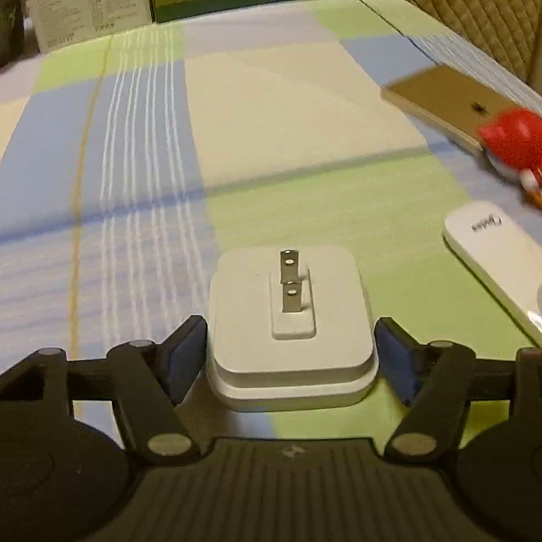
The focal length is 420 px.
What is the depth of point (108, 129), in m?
0.27
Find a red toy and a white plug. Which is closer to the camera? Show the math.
Red toy: pixel (518, 142), depth ≈ 21.6 cm
White plug: pixel (291, 342), depth ≈ 13.3 cm
Compare the depths: 13.3 < 21.6
Answer: white plug
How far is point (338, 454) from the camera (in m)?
0.06
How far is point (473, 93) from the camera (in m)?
0.29
